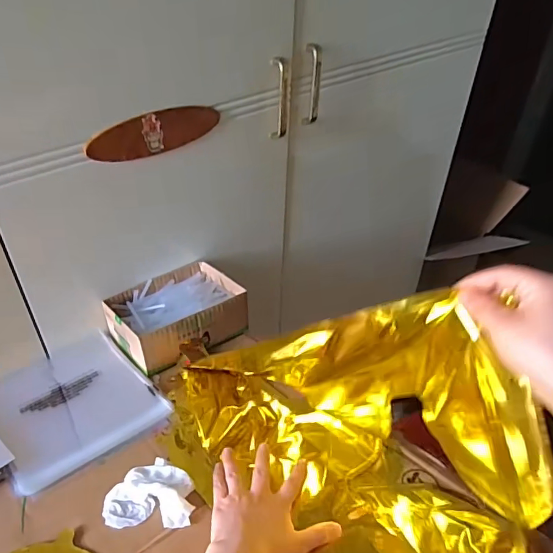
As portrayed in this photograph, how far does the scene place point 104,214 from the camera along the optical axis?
667 millimetres

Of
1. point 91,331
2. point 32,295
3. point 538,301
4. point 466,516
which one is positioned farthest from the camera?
point 91,331

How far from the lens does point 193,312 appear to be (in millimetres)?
645

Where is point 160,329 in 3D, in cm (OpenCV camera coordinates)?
(-16.1, 7.4, 61.0)

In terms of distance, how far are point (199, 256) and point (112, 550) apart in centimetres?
48.2

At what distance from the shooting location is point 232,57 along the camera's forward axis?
735 mm

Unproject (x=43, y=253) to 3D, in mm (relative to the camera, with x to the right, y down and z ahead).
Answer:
(-325, -30, 613)

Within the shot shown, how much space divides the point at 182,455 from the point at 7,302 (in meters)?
0.471

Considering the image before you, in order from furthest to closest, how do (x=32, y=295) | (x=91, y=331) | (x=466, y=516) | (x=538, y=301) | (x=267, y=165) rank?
(x=267, y=165) > (x=91, y=331) > (x=32, y=295) > (x=466, y=516) > (x=538, y=301)

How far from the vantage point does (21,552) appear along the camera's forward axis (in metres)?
0.396

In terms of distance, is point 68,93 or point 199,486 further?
point 68,93

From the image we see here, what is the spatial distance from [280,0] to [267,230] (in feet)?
1.021

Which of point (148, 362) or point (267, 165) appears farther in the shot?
point (267, 165)

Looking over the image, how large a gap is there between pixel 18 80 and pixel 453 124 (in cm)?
87.4

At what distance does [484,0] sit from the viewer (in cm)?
102.7

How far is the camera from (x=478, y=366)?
16.52 inches

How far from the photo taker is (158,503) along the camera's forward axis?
1.476 feet

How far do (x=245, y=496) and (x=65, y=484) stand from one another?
21.3cm

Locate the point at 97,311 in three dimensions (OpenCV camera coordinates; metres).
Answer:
(-0.277, 0.055, 0.675)

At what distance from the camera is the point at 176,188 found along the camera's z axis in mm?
734

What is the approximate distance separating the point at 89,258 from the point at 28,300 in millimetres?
108

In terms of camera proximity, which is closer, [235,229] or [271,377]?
[271,377]

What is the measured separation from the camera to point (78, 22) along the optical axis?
671 millimetres
